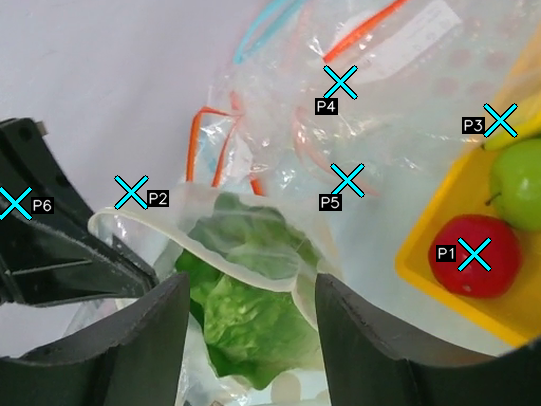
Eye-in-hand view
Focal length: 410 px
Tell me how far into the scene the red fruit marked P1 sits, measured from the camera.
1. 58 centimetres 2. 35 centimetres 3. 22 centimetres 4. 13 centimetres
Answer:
2
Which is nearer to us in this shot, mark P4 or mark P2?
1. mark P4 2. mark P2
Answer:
1
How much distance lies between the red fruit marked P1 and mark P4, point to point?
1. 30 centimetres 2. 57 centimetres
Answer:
1
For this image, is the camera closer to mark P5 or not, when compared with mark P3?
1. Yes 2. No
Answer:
2
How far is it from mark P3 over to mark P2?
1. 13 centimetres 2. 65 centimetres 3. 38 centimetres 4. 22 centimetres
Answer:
2
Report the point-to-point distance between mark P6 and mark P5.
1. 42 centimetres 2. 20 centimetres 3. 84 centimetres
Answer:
1
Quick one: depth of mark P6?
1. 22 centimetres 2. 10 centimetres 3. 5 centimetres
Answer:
1
